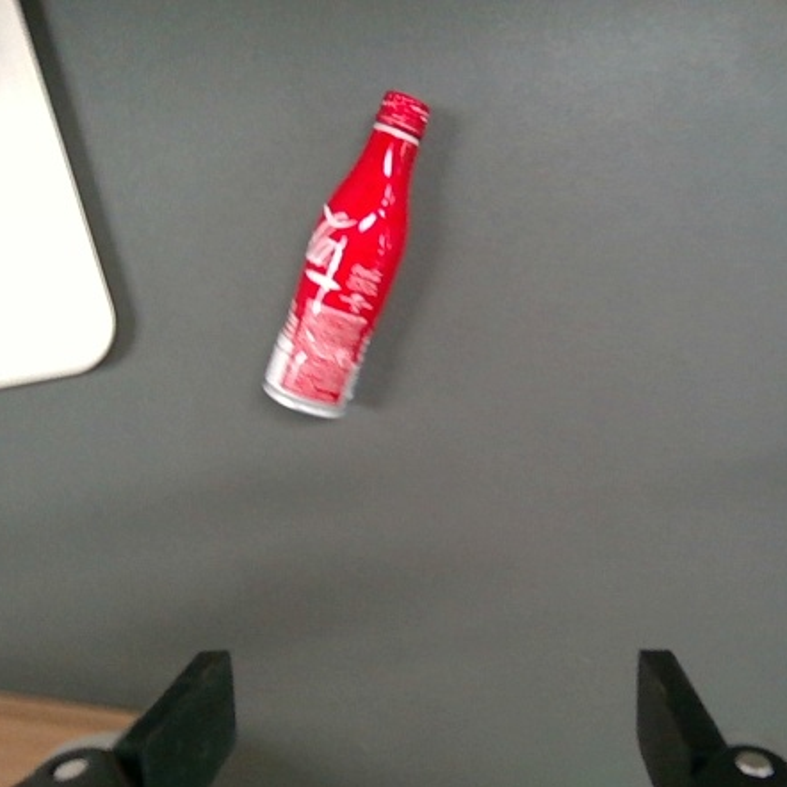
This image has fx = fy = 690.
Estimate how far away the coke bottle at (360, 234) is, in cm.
39.0
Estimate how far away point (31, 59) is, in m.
0.387
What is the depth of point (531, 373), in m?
0.445
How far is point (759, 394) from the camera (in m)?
0.455
